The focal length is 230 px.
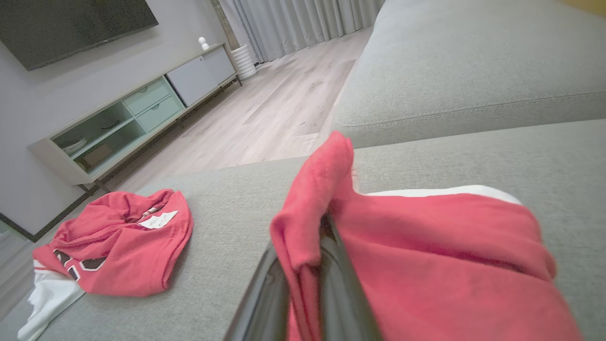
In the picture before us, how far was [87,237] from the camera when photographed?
29.8cm

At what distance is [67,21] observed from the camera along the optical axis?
153.1 cm

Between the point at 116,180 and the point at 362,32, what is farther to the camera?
the point at 362,32

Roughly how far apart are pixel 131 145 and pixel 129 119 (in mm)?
196

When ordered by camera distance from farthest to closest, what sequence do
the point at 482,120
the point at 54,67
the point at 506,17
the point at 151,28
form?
the point at 151,28
the point at 54,67
the point at 506,17
the point at 482,120

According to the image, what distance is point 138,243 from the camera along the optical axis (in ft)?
0.809

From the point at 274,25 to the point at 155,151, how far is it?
2.450 metres

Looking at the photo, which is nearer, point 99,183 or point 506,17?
point 506,17

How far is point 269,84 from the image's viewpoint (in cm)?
242.5

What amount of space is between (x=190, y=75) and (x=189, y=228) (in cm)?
238.5

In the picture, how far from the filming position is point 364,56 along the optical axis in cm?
73.0

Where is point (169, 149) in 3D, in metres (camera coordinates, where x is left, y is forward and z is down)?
(1.129, 1.957, -0.343)

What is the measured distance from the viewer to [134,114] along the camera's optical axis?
5.791 ft

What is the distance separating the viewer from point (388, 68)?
0.523m

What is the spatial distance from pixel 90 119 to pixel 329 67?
197.0 cm

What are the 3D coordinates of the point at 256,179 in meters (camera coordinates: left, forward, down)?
(0.069, 0.345, -0.015)

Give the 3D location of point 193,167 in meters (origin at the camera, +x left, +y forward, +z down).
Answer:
(0.685, 1.460, -0.139)

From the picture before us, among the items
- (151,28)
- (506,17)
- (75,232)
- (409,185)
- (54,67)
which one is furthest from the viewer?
(151,28)

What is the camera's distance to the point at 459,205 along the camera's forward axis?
14.9 centimetres

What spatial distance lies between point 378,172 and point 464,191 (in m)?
0.097

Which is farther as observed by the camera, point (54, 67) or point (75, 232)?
point (54, 67)

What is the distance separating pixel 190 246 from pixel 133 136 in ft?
7.097

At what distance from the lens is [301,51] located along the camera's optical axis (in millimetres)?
3198
